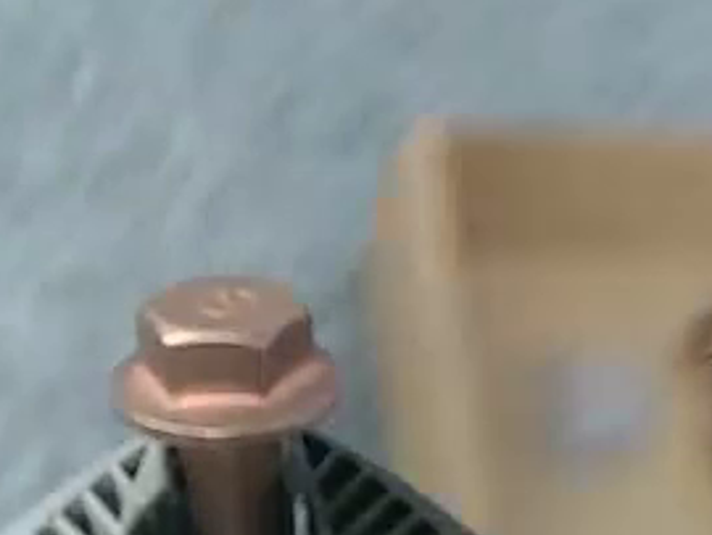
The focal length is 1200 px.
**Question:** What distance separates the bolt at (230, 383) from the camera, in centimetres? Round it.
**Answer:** ~11 centimetres.

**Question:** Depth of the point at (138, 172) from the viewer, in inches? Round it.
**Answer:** ~11 inches.

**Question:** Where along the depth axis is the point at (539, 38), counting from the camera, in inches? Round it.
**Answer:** ~14 inches.

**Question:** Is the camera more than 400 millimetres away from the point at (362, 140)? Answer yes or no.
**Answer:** No.

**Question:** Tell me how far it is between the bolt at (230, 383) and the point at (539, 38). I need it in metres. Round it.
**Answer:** ~0.26 metres.

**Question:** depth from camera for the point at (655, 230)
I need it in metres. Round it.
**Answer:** ~0.30 metres.

